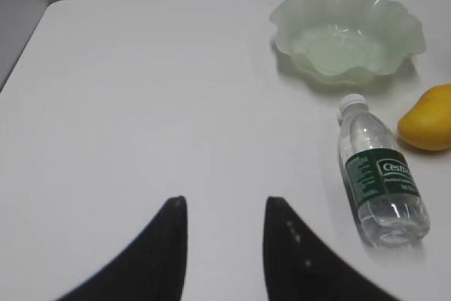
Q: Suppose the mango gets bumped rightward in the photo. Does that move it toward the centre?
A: No.
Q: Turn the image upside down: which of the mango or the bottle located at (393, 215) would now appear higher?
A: The bottle.
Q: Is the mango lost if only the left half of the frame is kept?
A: Yes.
